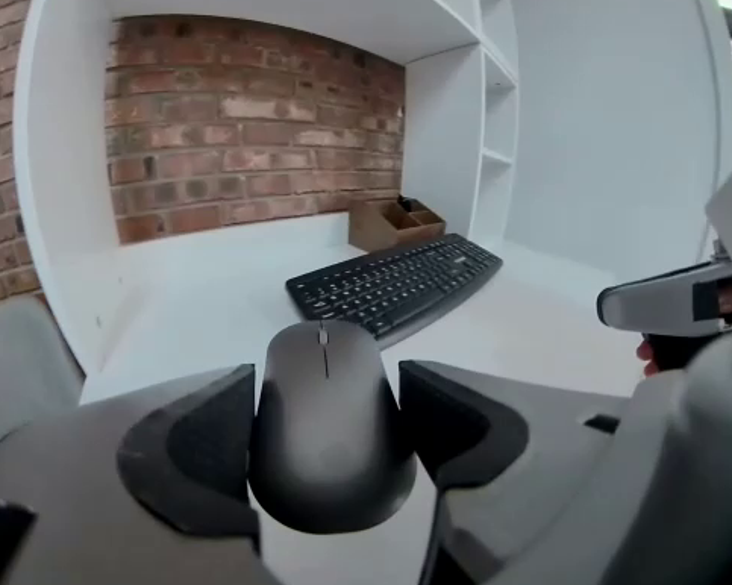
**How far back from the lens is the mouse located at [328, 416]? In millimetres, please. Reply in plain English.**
In this image, the depth of the mouse located at [328, 416] is roughly 82 mm.

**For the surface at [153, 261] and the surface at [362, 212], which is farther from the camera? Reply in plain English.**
Of the surface at [153, 261] and the surface at [362, 212], the more distant from the viewpoint is the surface at [362, 212].

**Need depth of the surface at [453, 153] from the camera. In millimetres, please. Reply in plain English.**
Looking through the camera, the surface at [453, 153] is about 486 mm away.

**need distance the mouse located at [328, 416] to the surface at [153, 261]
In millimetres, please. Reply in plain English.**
As the crow flies, the mouse located at [328, 416] to the surface at [153, 261] is 443 mm.

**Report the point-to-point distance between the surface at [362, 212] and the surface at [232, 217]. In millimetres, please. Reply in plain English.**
distance from the surface at [362, 212] to the surface at [232, 217] is roughly 304 mm

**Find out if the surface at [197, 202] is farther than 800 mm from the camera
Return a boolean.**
false

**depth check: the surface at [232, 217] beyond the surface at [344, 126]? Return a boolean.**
false

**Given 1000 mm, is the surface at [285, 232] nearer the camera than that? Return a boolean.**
true

